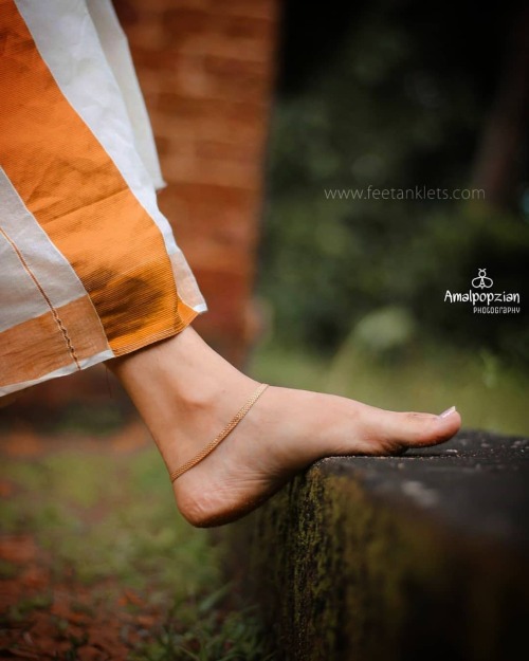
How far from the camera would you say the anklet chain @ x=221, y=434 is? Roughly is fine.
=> approx. 73 centimetres
